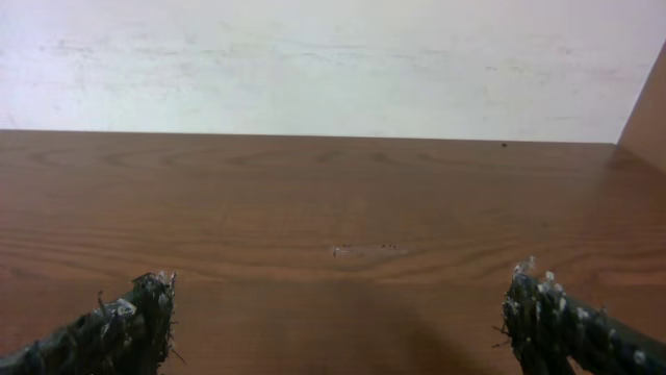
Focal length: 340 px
Estimate how far from the lens the spot at pixel (x=66, y=135) is.
Options: 1225 mm | 581 mm
581 mm
What's the distance to the spot at pixel (x=204, y=303) from the camera position?
Options: 495 mm | 295 mm
295 mm
Quick one: the spot at pixel (x=80, y=197) or the spot at pixel (x=168, y=327), which is farther out from the camera?
Options: the spot at pixel (x=80, y=197) | the spot at pixel (x=168, y=327)
the spot at pixel (x=80, y=197)
If you measured straight from the spot at pixel (x=456, y=115) to the spot at pixel (x=168, y=327) with a ruler, what would you get?
Options: 1232 mm | 595 mm | 5289 mm | 2553 mm
595 mm
Tell me if the spot at pixel (x=362, y=144) is beyond 400 mm from the camera.
Options: No | Yes
Yes
Along the viewing direction, how far away is the spot at pixel (x=600, y=155)?
Options: 591 mm | 1070 mm
591 mm
What distance separates the spot at pixel (x=456, y=115) from the camera?
Options: 599 mm | 897 mm | 400 mm
599 mm
For the log: distance between the spot at pixel (x=600, y=155) and the spot at pixel (x=80, y=197)?
Options: 569 mm | 816 mm | 1678 mm | 1170 mm
816 mm
